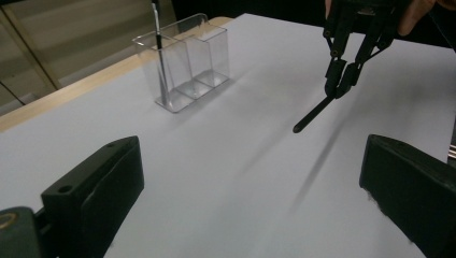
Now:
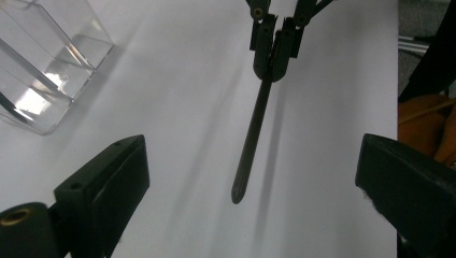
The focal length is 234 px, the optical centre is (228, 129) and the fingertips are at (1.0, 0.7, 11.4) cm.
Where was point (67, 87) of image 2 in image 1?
[194, 93]
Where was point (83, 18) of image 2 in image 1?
[221, 58]
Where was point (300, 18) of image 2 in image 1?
[359, 58]
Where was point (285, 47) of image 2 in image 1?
[347, 76]
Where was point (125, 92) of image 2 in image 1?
[229, 103]
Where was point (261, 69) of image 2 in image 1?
[330, 88]
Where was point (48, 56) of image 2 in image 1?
[189, 76]
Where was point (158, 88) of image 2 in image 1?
[251, 105]
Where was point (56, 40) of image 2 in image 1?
[202, 67]
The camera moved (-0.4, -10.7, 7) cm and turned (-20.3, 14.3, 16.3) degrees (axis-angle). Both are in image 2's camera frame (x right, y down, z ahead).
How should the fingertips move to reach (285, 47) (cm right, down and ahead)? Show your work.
In image 1: (347, 76)
Lens distortion: small
Corrected for the turn = (347, 76) rotated by (20.3, -14.3, -16.3) degrees = (262, -41)
Disparity in y = -41 - 47 = -88 px
Pixels from centre = -41 - 129 = -170 px
Depth = (focal length * move down - pixels from centre * move ahead) / disparity = (234 * (-10.7) - (-170) * 7) / (-88) = (-2503.8 - (-1190)) / (-88) = -1313.8 / (-88) = 14.9 cm
Right of the camera = (x - centre x) * depth / focal length = (285 - 228) * 14.9 / 234 = 3.6 cm
Down from the camera = (y - centre y) * depth / focal length = (47 - 129) * 14.9 / 234 = -5.2 cm
From the fingertips = (right, down, depth) - fingertips = (3.6, -5.2, 14.9) - (1.0, 0.7, 11.4) = (2.6, -5.9, 3.5) cm
Between the fingers? no
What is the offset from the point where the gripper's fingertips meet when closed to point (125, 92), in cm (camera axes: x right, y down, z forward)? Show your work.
In image 1: (229, 103)
Lens distortion: small
Corrected for the turn = (229, 103) rotated by (20.3, -14.3, -16.3) degrees = (145, 20)
Disparity in y = 20 - 92 = -72 px
Pixels from centre = 20 - 129 = -109 px
Depth = (focal length * move down - pixels from centre * move ahead) / disparity = (234 * (-10.7) - (-109) * 7) / (-72) = (-2503.8 - (-763)) / (-72) = -1740.8 / (-72) = 24.2 cm
Right of the camera = (x - centre x) * depth / focal length = (125 - 228) * 24.2 / 234 = -10.7 cm
Down from the camera = (y - centre y) * depth / focal length = (92 - 129) * 24.2 / 234 = -3.8 cm
From the fingertips = (right, down, depth) - fingertips = (-10.7, -3.8, 24.2) - (1.0, 0.7, 11.4) = (-11.7, -4.5, 12.8) cm
Between the fingers? no
